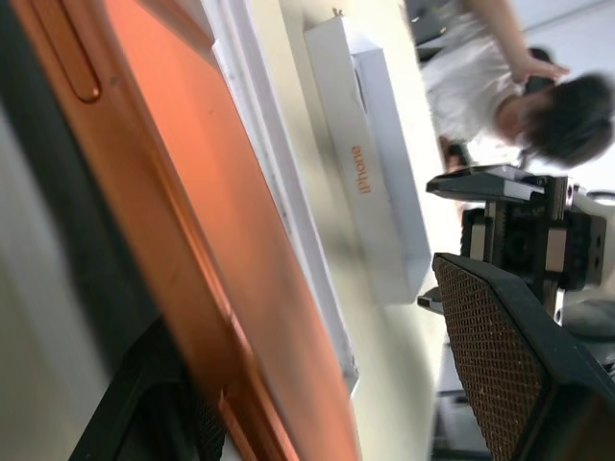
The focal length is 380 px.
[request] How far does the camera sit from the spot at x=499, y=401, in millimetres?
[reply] I'd say 67 millimetres.
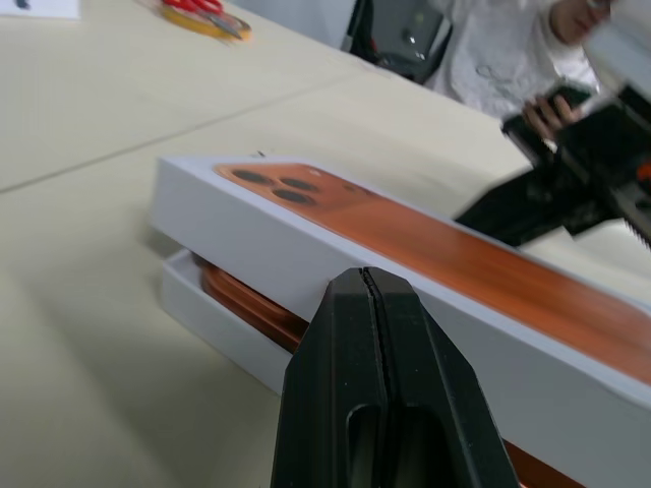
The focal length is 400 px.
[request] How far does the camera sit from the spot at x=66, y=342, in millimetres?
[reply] I'd say 133 millimetres.
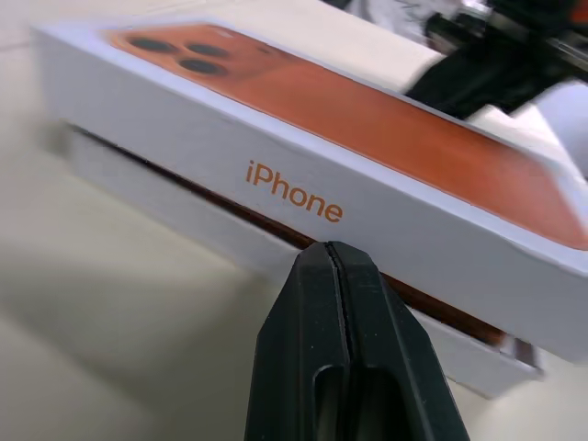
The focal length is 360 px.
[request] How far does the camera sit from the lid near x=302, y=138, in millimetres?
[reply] I'd say 91 millimetres.
